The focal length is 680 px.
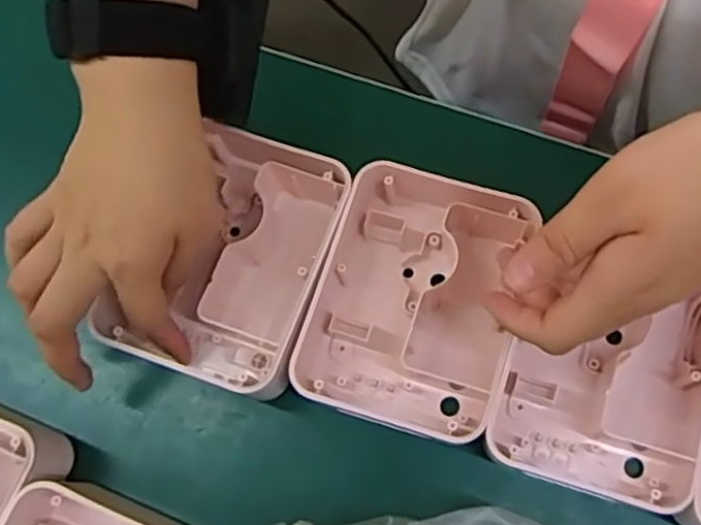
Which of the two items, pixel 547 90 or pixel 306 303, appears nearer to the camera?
pixel 306 303

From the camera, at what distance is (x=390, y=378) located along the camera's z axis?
1.167 ft

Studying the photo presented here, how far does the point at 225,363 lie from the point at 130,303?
0.06 meters

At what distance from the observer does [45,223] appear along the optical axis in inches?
13.23

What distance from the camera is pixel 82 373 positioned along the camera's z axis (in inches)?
13.45

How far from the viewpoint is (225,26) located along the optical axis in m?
0.33

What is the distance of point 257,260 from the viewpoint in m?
0.38

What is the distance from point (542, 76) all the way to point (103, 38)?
243mm

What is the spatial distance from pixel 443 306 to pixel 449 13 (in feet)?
0.60

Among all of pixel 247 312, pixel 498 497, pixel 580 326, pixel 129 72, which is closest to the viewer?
pixel 580 326

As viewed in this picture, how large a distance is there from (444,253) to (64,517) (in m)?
0.23

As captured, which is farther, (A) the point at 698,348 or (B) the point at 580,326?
(A) the point at 698,348

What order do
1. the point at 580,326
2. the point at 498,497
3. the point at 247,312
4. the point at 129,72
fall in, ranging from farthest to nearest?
the point at 247,312, the point at 498,497, the point at 129,72, the point at 580,326

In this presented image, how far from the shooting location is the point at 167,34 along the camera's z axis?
309 mm

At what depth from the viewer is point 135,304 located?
32.6cm

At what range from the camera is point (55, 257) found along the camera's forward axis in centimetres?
32.5

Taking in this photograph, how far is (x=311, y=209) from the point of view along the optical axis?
39.2 centimetres

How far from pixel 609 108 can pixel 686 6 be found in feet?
0.32

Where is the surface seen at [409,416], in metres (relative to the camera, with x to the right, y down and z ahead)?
(0.031, 0.080, 0.347)

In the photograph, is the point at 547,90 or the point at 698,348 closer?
the point at 698,348

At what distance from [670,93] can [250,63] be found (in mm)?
216

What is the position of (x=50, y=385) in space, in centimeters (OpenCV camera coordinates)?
(-15.9, 6.6, 37.9)

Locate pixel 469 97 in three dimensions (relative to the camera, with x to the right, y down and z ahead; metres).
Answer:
(0.079, -0.108, 0.448)
